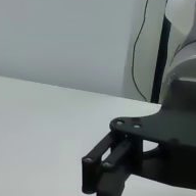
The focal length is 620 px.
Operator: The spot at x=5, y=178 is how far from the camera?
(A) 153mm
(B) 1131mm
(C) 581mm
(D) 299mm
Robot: C
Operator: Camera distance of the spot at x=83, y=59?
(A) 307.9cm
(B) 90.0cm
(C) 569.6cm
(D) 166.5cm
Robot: B
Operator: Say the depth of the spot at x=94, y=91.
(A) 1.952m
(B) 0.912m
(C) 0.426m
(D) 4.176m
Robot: B
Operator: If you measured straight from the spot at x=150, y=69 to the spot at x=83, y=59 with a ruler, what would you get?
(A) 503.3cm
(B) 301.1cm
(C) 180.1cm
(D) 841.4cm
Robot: C
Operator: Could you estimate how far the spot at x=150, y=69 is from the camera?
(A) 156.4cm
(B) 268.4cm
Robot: B
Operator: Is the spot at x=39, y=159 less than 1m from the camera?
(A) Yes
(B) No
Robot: A
